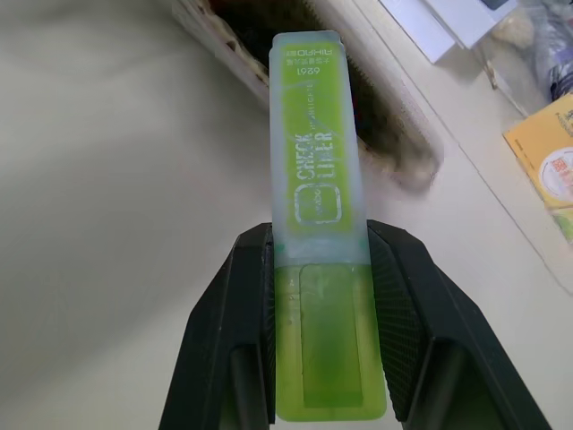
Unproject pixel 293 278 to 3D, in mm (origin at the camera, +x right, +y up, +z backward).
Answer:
(2, -15, -83)

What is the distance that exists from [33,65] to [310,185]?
14.3 cm

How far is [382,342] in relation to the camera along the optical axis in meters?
0.076

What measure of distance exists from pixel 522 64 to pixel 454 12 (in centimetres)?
17.2

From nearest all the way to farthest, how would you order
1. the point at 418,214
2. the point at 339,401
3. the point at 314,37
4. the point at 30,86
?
the point at 339,401 → the point at 314,37 → the point at 30,86 → the point at 418,214

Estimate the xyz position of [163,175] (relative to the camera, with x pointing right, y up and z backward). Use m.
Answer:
(-0.054, 0.018, -0.160)

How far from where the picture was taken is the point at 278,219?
0.089 meters

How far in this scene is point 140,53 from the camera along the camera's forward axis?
0.180m

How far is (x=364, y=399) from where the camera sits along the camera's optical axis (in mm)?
77

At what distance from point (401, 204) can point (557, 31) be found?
1.146 ft

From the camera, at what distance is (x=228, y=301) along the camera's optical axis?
2.54 inches

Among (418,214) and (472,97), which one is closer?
(418,214)

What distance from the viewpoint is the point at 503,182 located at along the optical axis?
0.986ft

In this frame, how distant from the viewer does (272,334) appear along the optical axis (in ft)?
0.231

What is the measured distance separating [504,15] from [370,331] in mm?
334

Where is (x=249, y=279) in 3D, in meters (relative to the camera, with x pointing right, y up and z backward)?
(-0.007, -0.013, -0.070)

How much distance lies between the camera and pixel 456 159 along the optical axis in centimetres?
28.2

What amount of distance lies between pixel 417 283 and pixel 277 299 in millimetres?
31

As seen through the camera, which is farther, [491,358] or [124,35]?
[124,35]

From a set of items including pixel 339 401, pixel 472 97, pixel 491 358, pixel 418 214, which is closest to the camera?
pixel 491 358

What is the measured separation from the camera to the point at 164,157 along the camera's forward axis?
16.4cm

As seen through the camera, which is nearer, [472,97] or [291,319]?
[291,319]
